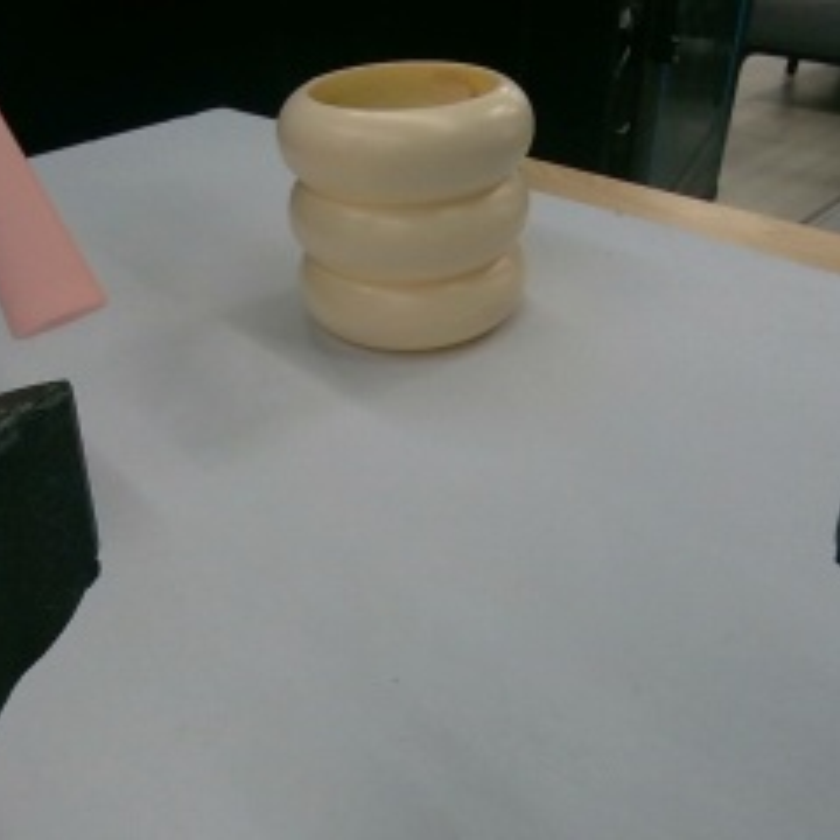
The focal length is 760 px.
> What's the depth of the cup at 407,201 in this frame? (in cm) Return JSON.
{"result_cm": 28.4}
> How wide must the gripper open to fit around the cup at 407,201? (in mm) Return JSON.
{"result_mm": 97}
